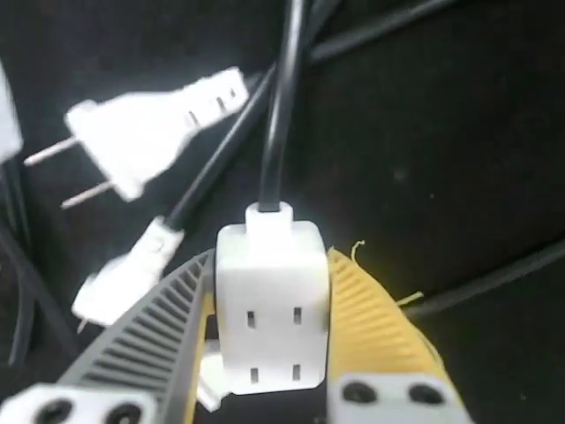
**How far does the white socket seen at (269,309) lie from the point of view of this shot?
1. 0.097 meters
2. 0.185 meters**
1. 0.097 meters

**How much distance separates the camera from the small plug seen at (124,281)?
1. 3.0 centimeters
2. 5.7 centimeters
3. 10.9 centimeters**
3. 10.9 centimeters

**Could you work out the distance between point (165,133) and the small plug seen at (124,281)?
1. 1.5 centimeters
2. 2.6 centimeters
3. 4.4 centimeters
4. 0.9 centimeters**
3. 4.4 centimeters

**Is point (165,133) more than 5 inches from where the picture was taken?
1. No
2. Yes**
1. No

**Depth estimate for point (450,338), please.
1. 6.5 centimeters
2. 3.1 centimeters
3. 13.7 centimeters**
3. 13.7 centimeters

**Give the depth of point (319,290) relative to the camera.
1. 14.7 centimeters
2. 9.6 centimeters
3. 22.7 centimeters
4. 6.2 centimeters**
2. 9.6 centimeters

